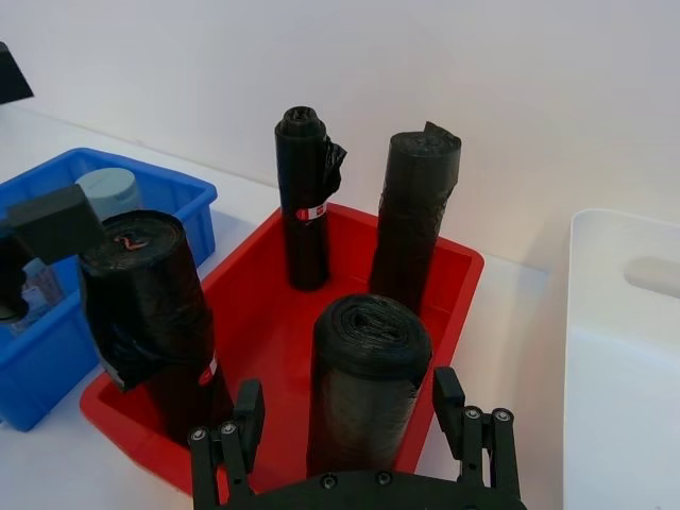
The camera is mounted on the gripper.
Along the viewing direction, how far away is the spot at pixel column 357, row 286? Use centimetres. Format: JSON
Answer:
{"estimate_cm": 39.5}
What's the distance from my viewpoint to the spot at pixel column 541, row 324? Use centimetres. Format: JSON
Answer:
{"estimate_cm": 30.7}
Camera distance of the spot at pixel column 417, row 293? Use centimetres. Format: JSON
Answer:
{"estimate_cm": 34.4}
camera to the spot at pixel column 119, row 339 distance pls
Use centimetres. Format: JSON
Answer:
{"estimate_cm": 19.6}
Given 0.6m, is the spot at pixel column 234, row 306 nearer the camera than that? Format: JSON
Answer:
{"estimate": true}
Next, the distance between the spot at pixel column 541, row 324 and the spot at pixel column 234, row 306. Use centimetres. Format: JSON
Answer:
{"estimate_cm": 23.5}
